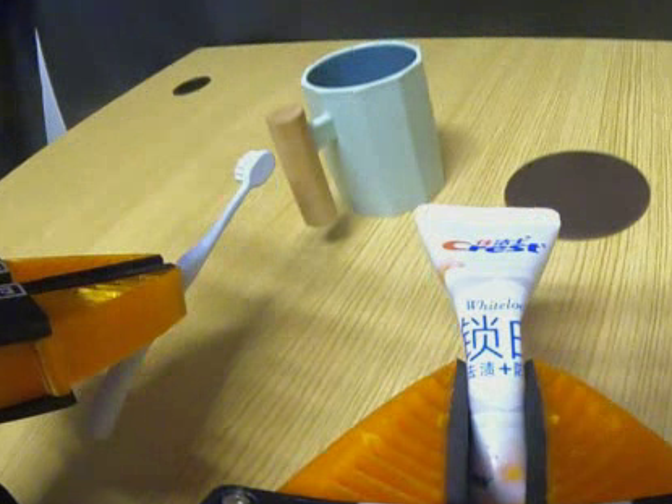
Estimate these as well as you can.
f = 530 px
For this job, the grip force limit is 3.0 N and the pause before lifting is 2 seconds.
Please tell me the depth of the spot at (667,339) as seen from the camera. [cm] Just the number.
23.0
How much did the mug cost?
I can't tell the mug's price from the photo.
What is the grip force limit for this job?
The grip force limit is 3.0 N.
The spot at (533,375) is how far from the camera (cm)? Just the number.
13.2
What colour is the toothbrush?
The toothbrush is white.
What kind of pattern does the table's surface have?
Wood grain
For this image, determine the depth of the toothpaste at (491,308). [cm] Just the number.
15.0
